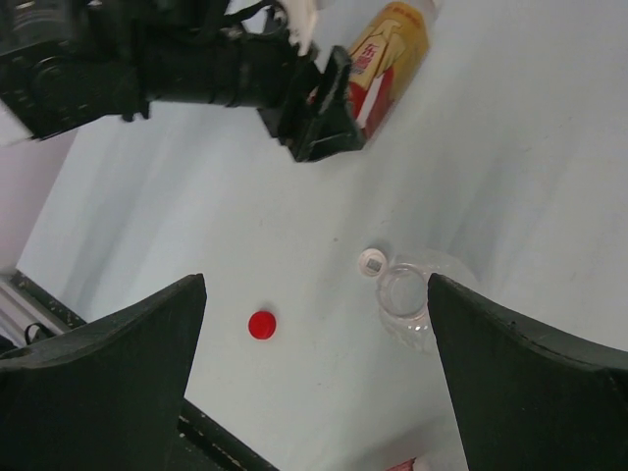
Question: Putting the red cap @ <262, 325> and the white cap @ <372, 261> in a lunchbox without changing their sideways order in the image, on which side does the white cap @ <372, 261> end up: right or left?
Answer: right

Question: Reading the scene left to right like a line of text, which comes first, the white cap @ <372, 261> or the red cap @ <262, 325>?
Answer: the red cap

